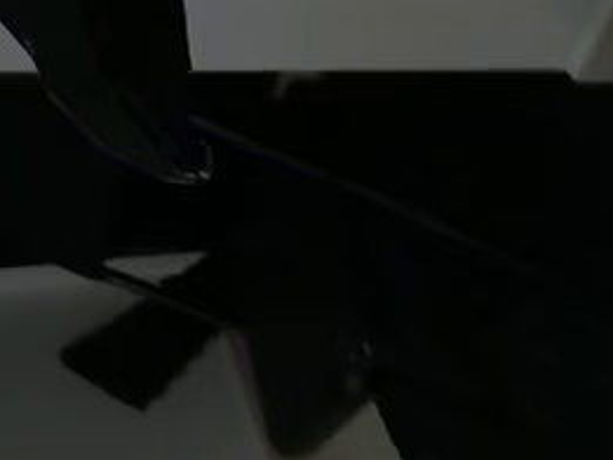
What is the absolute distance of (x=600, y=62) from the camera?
108.8 cm

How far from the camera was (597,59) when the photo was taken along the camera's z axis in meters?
1.087

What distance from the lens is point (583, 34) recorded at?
1.054m

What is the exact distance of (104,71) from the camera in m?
0.083

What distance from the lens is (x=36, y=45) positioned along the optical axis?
0.082 metres
